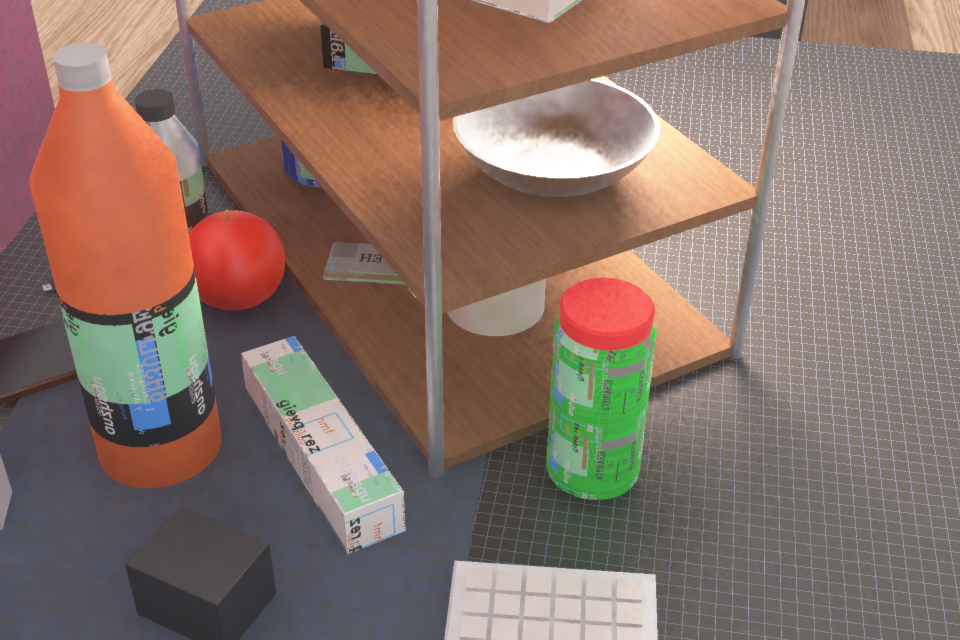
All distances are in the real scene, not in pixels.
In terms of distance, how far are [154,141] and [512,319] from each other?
0.339 m

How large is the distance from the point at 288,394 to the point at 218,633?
19.7cm

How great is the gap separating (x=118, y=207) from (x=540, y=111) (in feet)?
1.159

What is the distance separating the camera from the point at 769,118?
2.860ft

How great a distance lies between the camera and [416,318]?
40.31 inches

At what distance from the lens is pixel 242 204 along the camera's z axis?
115.2cm

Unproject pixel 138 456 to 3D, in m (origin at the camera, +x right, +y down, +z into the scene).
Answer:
(-0.234, 0.094, 0.869)

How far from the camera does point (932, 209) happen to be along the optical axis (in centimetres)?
117.5

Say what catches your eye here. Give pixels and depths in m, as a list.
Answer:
- jar (600, 387): 0.812 m
- box (324, 445): 0.866 m

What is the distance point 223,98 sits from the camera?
4.358 feet

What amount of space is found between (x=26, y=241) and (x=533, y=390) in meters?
0.488

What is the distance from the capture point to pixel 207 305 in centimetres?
105.1

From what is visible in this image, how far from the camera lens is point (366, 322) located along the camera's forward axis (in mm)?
1019

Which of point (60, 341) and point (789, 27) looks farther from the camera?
point (60, 341)

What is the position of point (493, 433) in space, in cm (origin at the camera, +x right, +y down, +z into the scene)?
(1.0, 8.2, 92.0)

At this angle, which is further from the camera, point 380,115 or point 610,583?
point 380,115

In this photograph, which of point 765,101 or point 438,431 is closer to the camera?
point 438,431

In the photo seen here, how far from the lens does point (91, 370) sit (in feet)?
2.717
